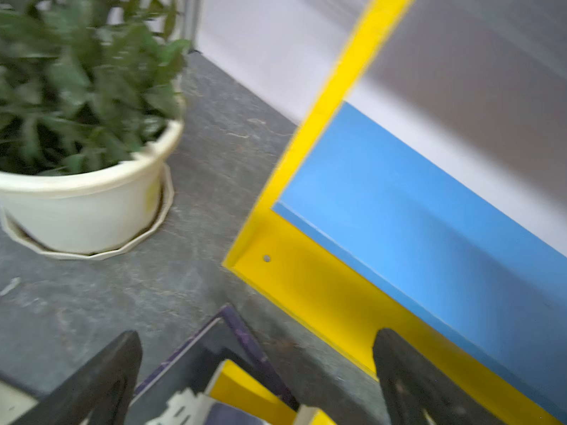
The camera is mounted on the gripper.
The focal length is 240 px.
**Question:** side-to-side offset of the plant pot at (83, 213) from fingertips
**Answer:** My estimate is 125 millimetres left.

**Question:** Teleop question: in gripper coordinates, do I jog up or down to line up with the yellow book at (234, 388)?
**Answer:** You'd move down.

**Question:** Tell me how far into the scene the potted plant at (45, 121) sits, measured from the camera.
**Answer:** Approximately 136 millimetres.

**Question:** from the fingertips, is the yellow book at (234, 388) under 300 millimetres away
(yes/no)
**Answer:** yes

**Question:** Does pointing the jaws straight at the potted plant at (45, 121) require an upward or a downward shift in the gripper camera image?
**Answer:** Looks like up.

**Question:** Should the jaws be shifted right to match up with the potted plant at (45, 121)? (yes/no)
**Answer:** no

